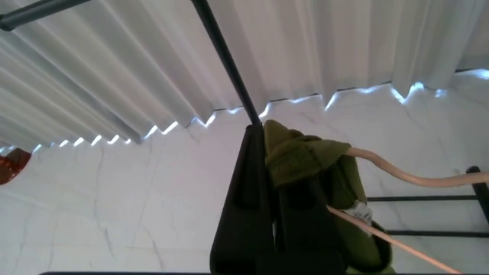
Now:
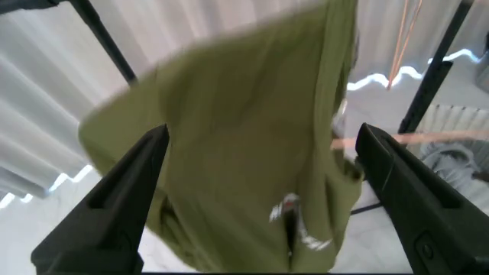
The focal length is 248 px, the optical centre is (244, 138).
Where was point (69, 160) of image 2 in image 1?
[161, 115]
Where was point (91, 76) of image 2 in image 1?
[187, 40]
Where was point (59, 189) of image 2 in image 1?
[151, 138]
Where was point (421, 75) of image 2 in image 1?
out of view
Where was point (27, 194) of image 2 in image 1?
[128, 138]
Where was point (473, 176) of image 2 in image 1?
out of view
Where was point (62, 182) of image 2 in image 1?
[152, 132]
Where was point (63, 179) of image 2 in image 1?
[154, 130]
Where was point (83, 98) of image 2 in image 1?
[178, 61]
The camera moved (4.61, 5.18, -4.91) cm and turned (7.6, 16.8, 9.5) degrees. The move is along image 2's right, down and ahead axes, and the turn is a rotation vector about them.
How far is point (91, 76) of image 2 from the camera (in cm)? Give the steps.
Match in image 1: (187, 40)
Lens distortion: small
With the camera's turn undone = (187, 40) rotated by (-7.6, -16.8, -9.5) degrees = (92, 84)
Disparity in y = 84 - 76 = 8 px, too small to triangulate
Depth ~ 118.8 cm
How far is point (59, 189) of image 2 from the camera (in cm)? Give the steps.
Match in image 1: (151, 138)
Lens distortion: small
With the camera's turn undone = (151, 138) rotated by (-7.6, -16.8, -9.5) degrees = (57, 199)
Disparity in y = 199 - 189 = 10 px
Pixels from centre = 199 - 138 = 61 px
Depth = (focal length * move down - pixels from centre * move ahead) / disparity = (248 * 5.18 - 61 * (-4.91)) / 10 = (1284.64 - (-299.51)) / 10 = 1584.15 / 10 = 158.4 cm
